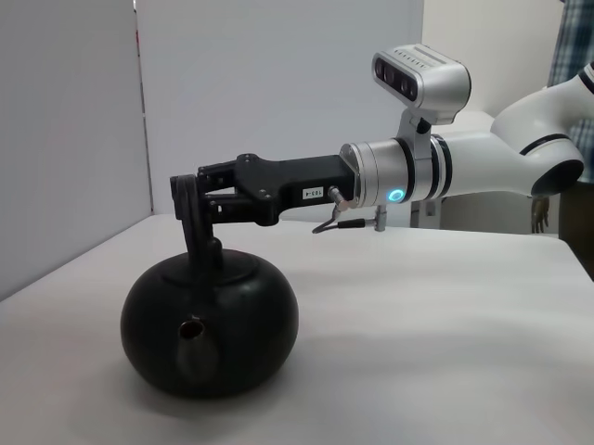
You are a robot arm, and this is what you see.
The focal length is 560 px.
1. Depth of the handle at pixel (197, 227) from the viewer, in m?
approximately 0.402 metres
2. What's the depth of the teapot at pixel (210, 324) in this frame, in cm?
approximately 38.1 centimetres
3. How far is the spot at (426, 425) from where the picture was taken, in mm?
approximately 383 millimetres
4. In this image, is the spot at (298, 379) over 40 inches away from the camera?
no
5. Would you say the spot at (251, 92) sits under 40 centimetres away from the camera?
no
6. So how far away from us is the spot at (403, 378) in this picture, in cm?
approximately 43.7 centimetres
